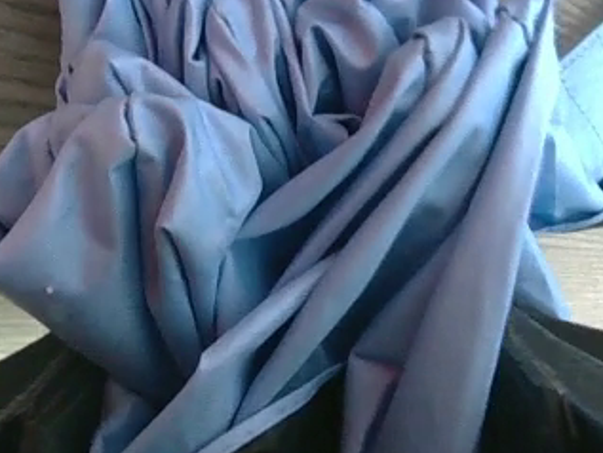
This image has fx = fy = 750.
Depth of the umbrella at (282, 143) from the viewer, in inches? 3.6 in.
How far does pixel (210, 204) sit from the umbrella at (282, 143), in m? 0.015 m.
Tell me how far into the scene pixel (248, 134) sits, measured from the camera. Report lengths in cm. 8.8 cm.
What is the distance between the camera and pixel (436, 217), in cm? 9.4 cm.
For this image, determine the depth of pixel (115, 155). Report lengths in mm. 80 mm.
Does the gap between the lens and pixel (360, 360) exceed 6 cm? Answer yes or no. Yes.
